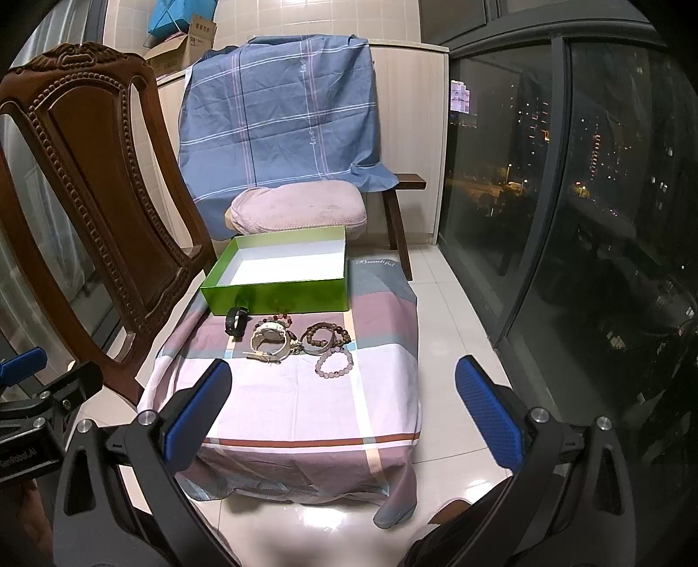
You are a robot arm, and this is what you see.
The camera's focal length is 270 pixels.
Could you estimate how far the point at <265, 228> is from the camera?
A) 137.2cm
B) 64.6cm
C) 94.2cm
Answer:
B) 64.6cm
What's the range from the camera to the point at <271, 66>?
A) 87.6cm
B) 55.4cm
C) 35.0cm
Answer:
A) 87.6cm
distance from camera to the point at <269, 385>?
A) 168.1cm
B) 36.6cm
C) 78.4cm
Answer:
B) 36.6cm
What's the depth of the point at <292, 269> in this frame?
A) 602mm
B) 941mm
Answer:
A) 602mm
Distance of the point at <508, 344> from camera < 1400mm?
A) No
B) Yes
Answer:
B) Yes
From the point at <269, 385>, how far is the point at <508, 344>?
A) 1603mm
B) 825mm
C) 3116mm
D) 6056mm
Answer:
B) 825mm
